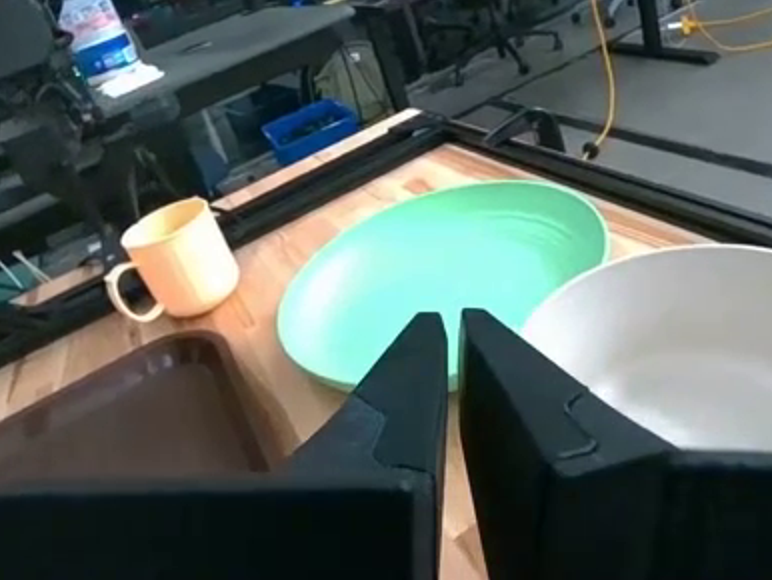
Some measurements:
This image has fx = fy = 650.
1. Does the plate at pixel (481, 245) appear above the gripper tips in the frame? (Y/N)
Y.
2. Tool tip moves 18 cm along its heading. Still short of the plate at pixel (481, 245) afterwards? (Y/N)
Y.
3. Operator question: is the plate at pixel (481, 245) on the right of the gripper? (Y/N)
Y.
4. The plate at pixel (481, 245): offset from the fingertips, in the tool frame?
6.7 cm right / 14.9 cm down / 40.0 cm forward.
